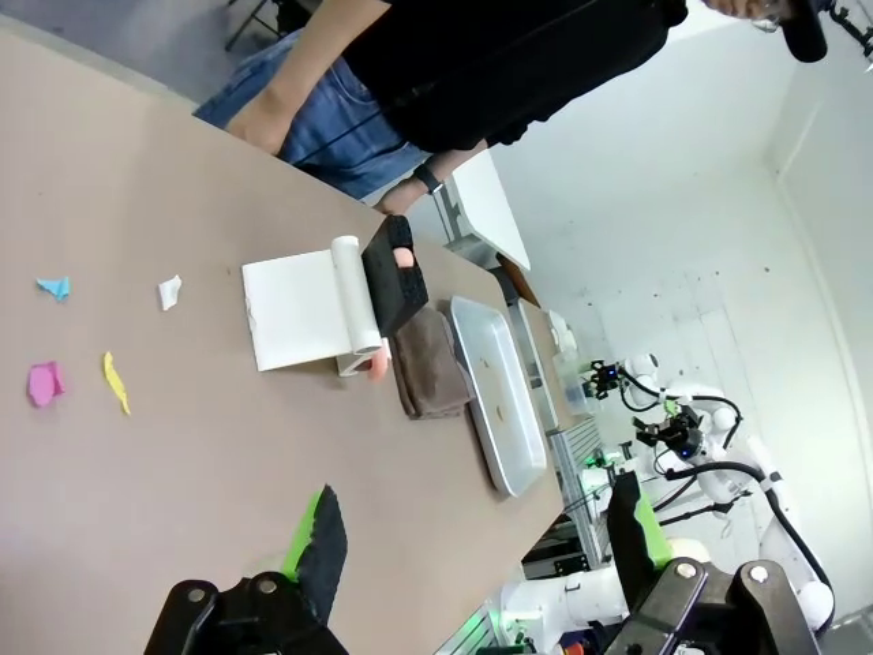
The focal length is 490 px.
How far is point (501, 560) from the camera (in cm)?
71.3
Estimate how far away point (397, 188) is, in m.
0.924
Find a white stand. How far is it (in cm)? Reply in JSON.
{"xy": [307, 300], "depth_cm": 43.7}
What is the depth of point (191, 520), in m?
0.300
